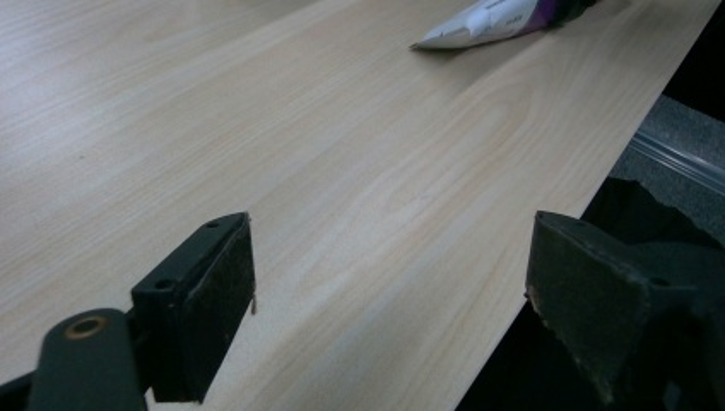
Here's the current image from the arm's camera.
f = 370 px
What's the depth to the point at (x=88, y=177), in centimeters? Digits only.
15.8

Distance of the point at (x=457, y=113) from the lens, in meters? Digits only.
0.198

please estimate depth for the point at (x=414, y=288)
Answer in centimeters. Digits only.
14.1

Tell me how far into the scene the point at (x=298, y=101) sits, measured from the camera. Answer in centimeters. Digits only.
19.4

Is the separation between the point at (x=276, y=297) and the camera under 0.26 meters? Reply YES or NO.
YES

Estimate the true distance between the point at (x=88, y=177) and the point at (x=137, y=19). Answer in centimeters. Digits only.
12.2

